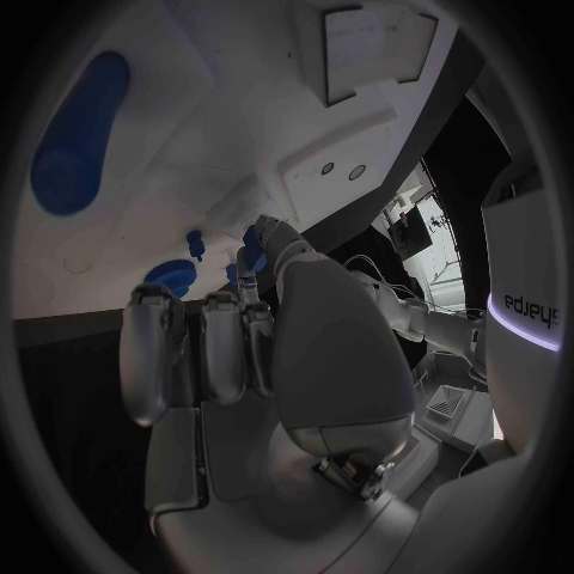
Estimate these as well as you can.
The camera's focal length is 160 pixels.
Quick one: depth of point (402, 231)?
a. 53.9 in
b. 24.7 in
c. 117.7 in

a

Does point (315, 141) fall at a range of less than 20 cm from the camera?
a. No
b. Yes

b

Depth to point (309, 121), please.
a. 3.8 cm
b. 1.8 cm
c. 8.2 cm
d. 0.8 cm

c

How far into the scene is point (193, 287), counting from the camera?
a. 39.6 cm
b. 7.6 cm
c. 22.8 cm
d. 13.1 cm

c

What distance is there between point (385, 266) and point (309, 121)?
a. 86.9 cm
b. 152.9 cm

b

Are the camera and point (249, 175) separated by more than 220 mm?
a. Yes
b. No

b

